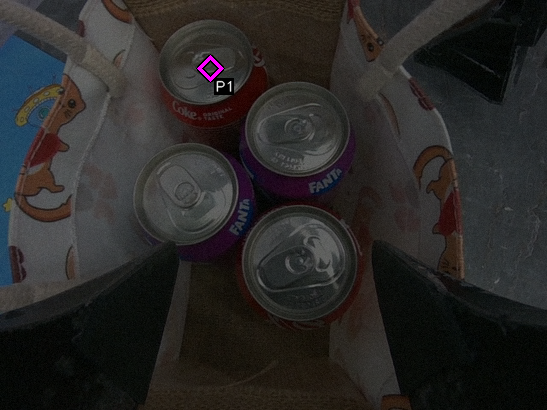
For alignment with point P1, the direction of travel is left.
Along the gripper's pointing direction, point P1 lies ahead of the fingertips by 95 mm.
